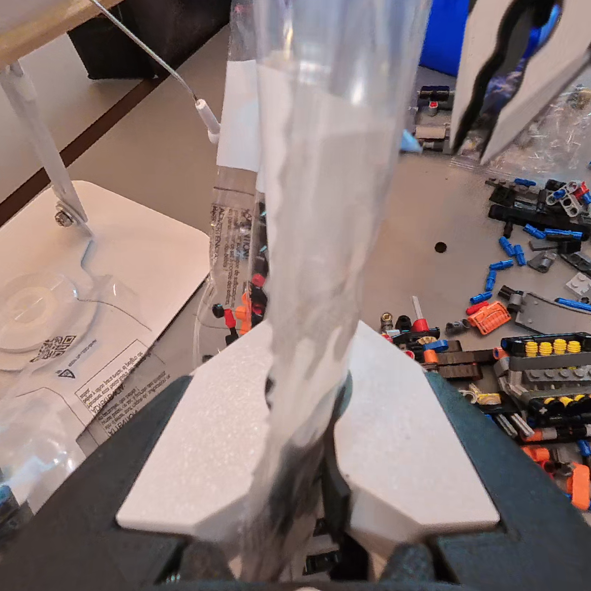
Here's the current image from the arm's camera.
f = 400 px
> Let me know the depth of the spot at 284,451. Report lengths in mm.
72
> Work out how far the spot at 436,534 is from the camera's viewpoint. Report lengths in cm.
5.7
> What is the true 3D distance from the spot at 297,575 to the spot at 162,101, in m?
0.416
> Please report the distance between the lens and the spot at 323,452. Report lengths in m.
0.076
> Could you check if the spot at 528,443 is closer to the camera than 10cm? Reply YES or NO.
NO
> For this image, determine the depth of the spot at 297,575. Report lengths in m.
0.182
